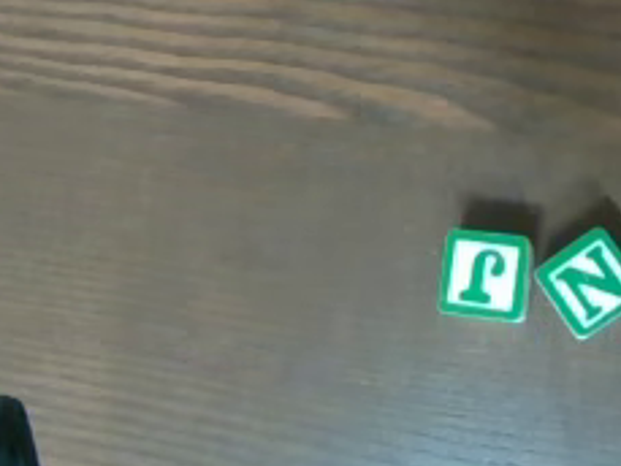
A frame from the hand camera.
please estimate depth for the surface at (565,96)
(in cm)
Around 33.8 centimetres.

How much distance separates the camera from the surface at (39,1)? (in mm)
Maybe 415 millimetres.

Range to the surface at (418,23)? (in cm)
36.0 centimetres or so.

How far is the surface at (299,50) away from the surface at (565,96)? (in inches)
Roughly 4.5 inches.

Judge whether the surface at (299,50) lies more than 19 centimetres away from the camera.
Yes.

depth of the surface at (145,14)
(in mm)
Looks like 398 millimetres.

